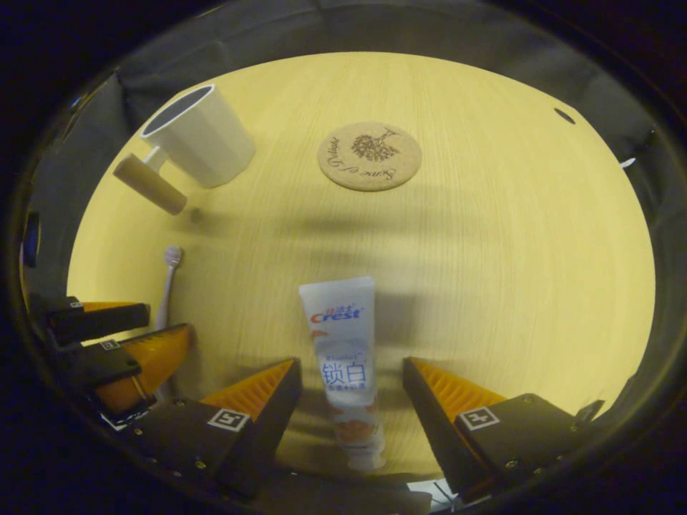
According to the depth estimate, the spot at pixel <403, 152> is 17.3 centimeters from the camera.
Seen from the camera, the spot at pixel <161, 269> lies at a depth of 17.3 centimeters.
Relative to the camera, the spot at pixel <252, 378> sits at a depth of 11.0 centimeters.
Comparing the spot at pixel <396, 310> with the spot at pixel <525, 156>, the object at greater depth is the spot at pixel <525, 156>.
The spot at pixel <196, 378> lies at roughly 14.2 centimeters from the camera.
